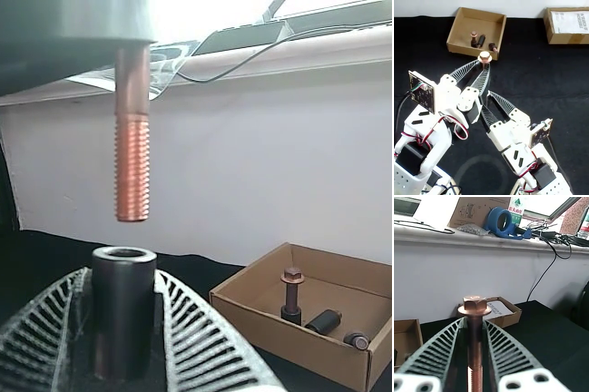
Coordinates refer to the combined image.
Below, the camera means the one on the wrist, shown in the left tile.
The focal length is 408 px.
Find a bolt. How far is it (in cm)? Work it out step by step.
Location: (133, 136)
Edges: (132, 47), (132, 221)
Size in pixels = 221 − 47 = 174 px
True size ≈ 5.1 cm
Distance from the camera = focal length × true size / size in pixels = 408 × 5.1 / 174 = 12.0 cm
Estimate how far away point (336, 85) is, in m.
0.502
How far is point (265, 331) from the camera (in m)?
0.404
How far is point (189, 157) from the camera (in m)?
0.645
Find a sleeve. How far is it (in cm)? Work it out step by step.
Location: (124, 317)
Edges: (124, 247), (124, 380)
Size in pixels = 380 − 247 = 133 px
True size ≈ 4.2 cm
Distance from the camera = focal length × true size / size in pixels = 408 × 4.2 / 133 = 12.9 cm
